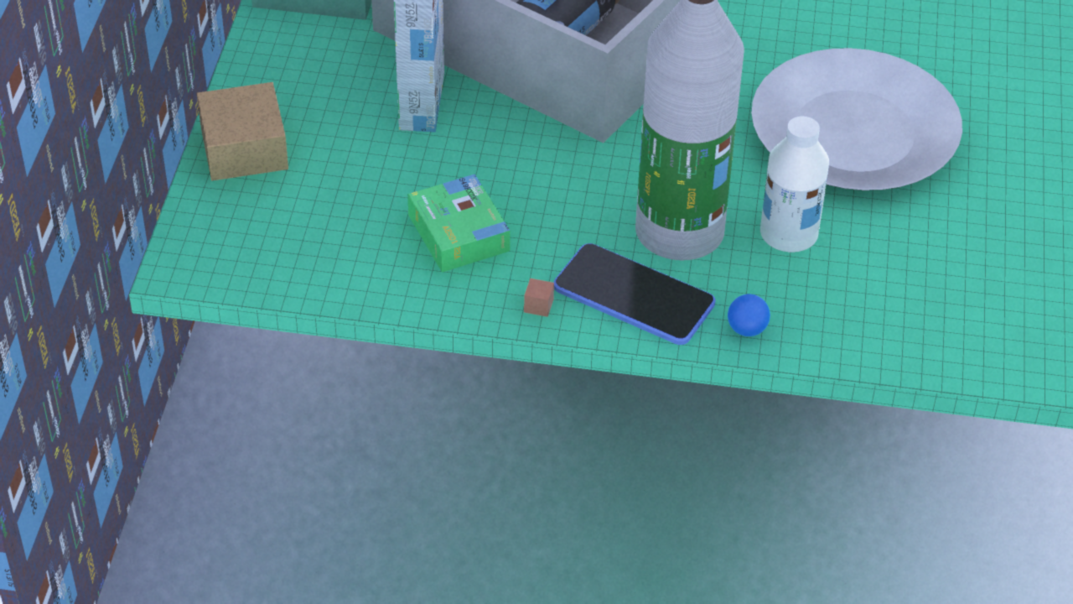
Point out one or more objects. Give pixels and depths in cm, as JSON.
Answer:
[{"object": "box", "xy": [242, 131], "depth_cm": 221.6}, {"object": "phone", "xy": [634, 294], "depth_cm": 212.6}]

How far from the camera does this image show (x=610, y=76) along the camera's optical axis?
222.4 cm

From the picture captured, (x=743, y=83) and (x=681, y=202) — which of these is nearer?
(x=681, y=202)

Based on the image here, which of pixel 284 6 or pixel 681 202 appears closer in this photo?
pixel 681 202

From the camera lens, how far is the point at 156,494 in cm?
297.5

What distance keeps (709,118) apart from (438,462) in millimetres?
1095

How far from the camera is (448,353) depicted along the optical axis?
10.351 ft

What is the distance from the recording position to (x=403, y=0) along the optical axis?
85.19 inches

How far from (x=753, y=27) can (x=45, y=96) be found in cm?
76.9

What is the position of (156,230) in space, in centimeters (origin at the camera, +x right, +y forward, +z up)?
(-37.3, 218.6, 7.0)

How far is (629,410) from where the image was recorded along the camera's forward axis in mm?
3088

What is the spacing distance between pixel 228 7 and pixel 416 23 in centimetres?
104.1

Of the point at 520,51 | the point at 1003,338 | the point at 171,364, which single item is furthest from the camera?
the point at 171,364

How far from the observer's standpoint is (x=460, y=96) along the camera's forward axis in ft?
7.633

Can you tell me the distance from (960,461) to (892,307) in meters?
0.958

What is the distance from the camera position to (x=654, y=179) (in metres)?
2.108

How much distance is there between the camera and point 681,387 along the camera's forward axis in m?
3.118

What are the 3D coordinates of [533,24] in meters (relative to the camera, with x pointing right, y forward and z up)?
(-0.003, 2.234, 0.278)
